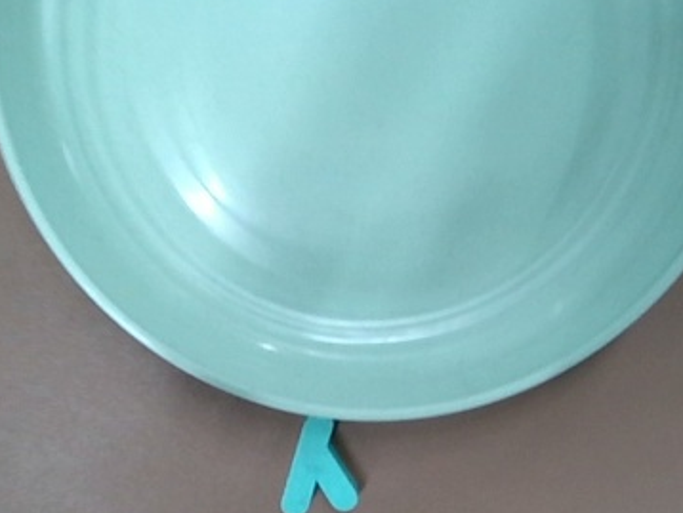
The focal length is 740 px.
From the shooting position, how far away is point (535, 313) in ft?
0.682

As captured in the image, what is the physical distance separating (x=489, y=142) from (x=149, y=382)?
0.401 ft

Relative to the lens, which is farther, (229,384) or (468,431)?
(468,431)

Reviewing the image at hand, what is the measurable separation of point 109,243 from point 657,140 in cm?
15.1

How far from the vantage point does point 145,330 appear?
191 millimetres

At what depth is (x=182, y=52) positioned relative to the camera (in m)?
0.205

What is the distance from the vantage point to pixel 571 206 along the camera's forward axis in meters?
0.211

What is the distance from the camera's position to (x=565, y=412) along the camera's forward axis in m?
0.223

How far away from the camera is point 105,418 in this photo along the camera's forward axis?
0.222 meters

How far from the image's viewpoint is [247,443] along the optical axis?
0.733ft

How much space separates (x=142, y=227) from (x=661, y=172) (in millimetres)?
142

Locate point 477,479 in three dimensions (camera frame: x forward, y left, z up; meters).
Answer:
(0.225, -0.042, -0.069)

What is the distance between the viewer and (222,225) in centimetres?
21.1

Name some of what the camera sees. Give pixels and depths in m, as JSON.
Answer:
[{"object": "green plate", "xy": [374, 115], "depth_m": 0.209}]

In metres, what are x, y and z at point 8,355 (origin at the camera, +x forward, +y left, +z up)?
(0.220, 0.102, -0.030)

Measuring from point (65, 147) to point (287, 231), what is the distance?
0.064 m

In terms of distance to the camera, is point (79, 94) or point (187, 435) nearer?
point (79, 94)
